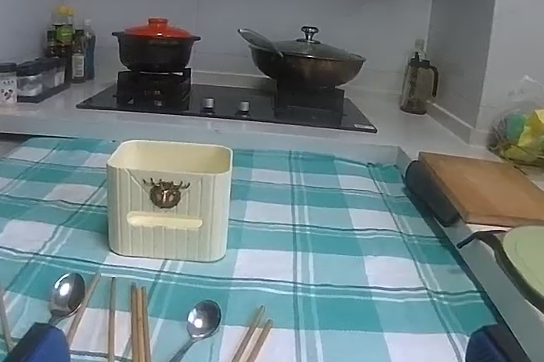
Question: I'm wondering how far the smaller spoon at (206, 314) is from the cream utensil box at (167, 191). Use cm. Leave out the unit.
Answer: 16.8

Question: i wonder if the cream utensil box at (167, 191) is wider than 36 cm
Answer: no

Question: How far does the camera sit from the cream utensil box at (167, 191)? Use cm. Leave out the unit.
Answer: 58.2

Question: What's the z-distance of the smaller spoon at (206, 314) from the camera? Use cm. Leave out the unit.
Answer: 49.2

